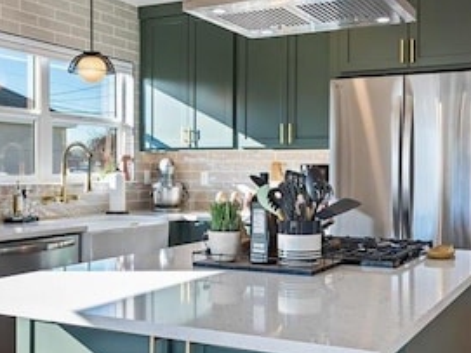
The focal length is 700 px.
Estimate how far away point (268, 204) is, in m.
2.473
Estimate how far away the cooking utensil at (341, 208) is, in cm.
248.0
